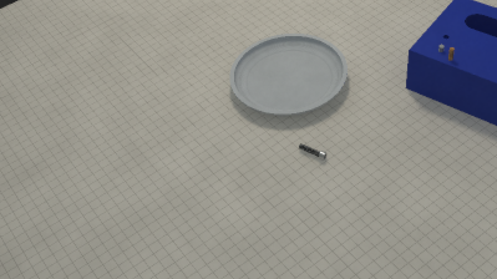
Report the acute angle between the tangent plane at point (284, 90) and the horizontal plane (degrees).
0°

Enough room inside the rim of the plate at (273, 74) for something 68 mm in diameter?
yes

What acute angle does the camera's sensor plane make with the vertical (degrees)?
47°

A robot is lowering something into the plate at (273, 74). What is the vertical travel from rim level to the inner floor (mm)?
12 mm

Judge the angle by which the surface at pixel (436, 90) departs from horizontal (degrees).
90°

